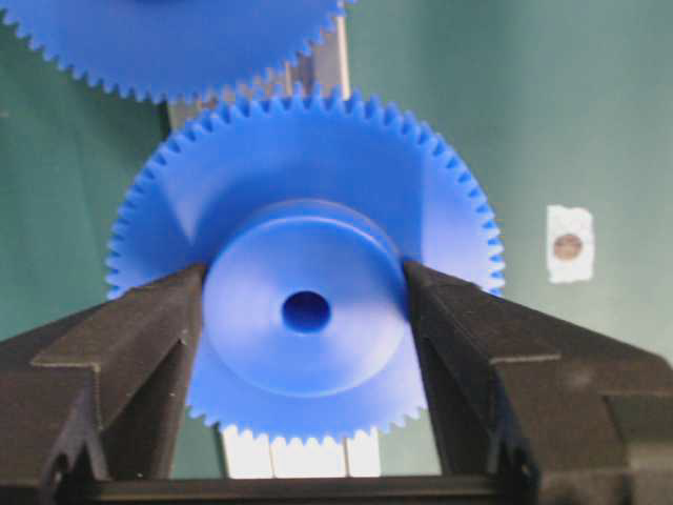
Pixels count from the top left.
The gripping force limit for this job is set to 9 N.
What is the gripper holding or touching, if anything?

The hub of a blue gear.

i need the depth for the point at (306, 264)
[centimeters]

15 centimetres

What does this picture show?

It shows a close-up of dark gripper fingers on either side of a blue toothed gear with a raised round hub, with part of another blue toothed piece above it.

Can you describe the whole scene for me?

Two dark gripper fingers close in from the left and right around the round hub of a blue toothed wheel. Another blue toothed wheel is partly visible at the top, and pale strips show from underneath. The background is a green surface with a small whitish patch bearing a brown spot on the right.

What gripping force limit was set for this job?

The gripping force limit is 9 N.

